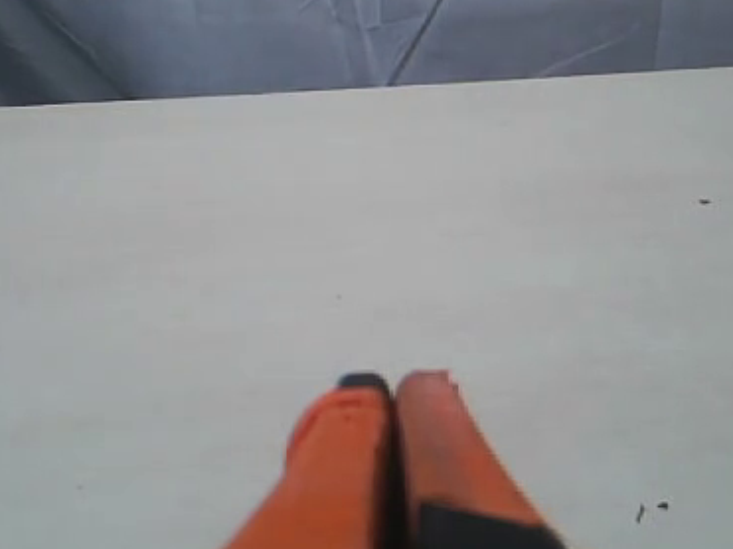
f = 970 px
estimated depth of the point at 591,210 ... 54.3 centimetres.
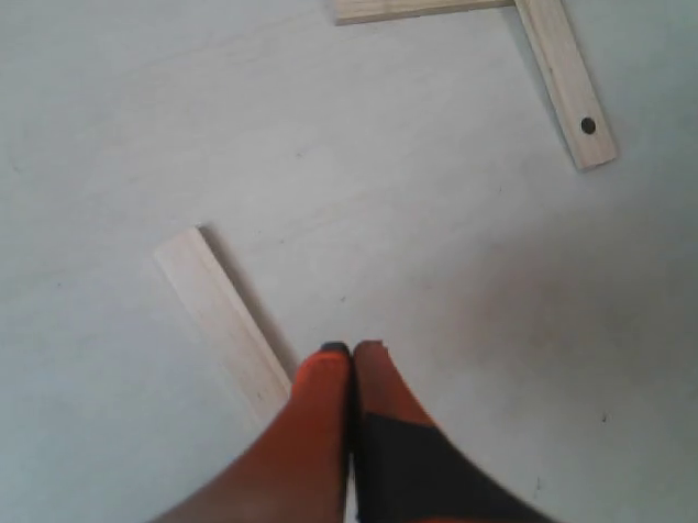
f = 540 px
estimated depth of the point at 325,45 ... 22.6 centimetres.
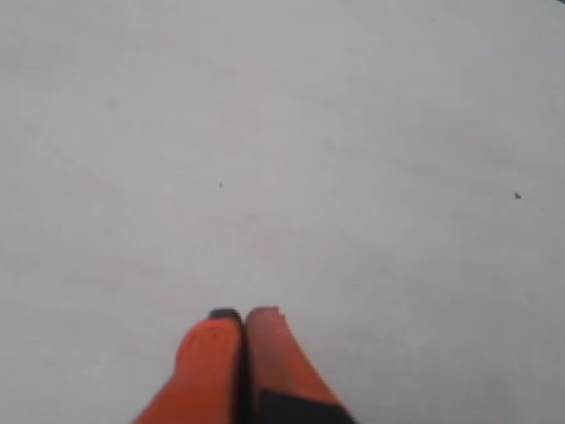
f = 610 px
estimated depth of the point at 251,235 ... 36.6 centimetres.
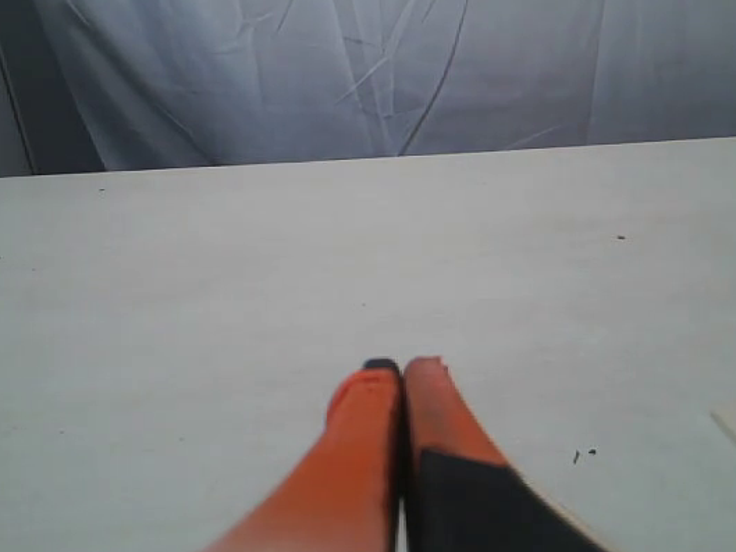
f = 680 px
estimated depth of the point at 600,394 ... 39.8 centimetres.
